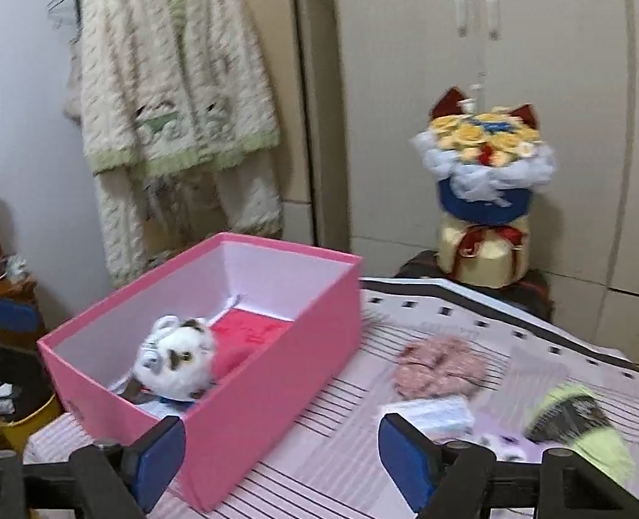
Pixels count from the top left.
depth of the spot at column 276, row 59 -> 1325 millimetres
Estimate how far the spot at column 201, row 67 lies from the spot at column 63, row 440 in the physical scene. -> 1059 millimetres
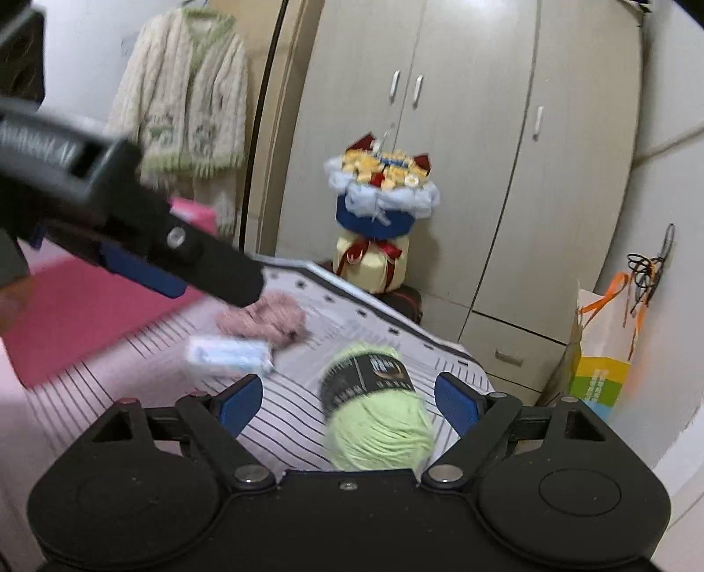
depth of the spot at column 199, row 145 -> 1025 millimetres
Estimate how far the spot at column 482, row 264 lies from the spot at column 574, row 88 in the physical scene. -> 631 millimetres
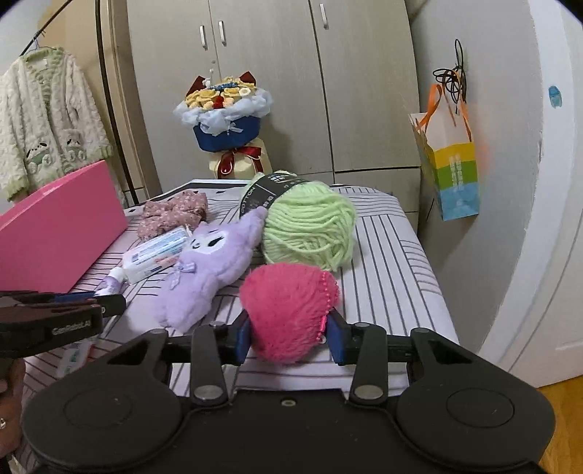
depth of the spot at column 142, row 128 -> 1094 millimetres
Estimate how far the spot at column 368, row 95 lies from the spot at column 402, row 105 in the physical scene. -> 130 millimetres
